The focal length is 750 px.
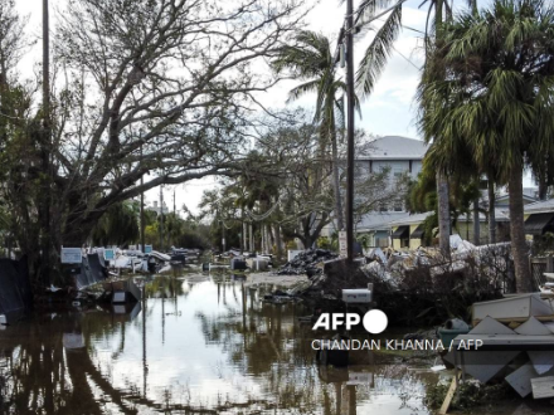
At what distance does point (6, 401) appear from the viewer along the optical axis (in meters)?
9.58

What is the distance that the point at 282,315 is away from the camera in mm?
20812

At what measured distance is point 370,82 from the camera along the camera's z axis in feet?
71.3

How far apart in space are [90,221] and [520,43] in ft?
57.0

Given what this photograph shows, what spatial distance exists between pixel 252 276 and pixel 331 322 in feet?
86.4

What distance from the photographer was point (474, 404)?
9124 millimetres

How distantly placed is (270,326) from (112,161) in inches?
356

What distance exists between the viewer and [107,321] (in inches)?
787

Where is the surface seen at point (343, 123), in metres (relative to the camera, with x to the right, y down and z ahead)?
(2.74, -3.48, 31.59)

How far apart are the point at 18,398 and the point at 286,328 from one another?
8525mm

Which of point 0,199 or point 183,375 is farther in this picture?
point 0,199

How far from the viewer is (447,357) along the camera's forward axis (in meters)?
9.53

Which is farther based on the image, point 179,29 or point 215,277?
point 215,277

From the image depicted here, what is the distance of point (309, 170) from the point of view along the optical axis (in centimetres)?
2675

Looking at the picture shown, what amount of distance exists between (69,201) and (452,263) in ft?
46.8

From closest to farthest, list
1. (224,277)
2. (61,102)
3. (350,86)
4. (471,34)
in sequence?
(471,34) → (350,86) → (61,102) → (224,277)

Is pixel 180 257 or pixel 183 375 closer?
pixel 183 375

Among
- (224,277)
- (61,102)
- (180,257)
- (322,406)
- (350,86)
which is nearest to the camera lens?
(322,406)

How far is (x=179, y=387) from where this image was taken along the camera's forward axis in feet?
34.5

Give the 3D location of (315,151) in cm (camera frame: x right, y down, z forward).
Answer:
(141, -206, 2789)

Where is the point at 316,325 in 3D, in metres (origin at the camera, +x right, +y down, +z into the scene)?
(0.87, 2.60, 16.40)

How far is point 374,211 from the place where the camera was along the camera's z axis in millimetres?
59259

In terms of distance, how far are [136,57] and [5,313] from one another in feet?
29.2
